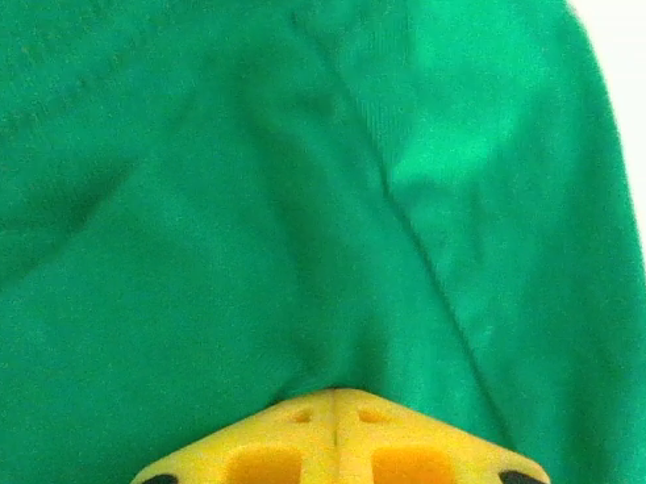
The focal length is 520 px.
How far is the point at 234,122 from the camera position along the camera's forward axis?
0.10 metres

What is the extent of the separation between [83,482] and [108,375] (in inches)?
0.64

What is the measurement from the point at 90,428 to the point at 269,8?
0.08m

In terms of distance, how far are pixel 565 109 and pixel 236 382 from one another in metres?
0.10

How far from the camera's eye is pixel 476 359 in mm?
113

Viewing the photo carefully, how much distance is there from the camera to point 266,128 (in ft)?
0.33

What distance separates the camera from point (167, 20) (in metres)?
0.10

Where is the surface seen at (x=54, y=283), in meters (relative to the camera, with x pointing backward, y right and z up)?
(-0.086, -0.045, -0.007)

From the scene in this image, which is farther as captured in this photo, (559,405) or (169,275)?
(559,405)

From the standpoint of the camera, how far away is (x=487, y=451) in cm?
6.8

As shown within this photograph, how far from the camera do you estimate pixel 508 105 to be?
4.62 inches

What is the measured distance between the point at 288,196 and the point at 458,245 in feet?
0.13

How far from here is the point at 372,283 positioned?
0.10 meters

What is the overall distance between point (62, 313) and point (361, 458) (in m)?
0.05

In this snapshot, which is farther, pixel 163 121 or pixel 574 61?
pixel 574 61

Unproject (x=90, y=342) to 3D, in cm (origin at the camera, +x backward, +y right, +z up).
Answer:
(-8.6, -3.8, -1.7)

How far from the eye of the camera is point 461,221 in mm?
113

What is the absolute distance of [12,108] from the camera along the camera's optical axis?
0.09 metres

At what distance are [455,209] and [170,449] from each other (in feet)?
0.24

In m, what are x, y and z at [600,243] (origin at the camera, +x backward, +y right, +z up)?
(-0.122, 0.067, 0.000)

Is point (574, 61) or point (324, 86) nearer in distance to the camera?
point (324, 86)
